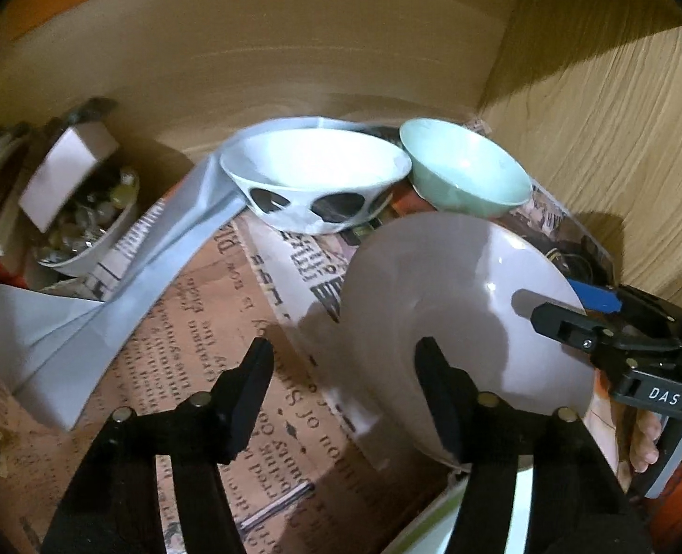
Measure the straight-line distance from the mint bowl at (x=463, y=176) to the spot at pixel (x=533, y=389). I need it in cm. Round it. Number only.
24
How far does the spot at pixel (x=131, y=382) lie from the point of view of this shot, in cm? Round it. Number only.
13
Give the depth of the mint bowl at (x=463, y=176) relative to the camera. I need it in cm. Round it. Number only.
29
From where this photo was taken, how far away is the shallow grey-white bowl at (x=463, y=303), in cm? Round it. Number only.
18
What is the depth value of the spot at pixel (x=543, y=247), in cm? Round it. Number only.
25
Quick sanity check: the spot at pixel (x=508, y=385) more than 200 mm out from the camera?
no
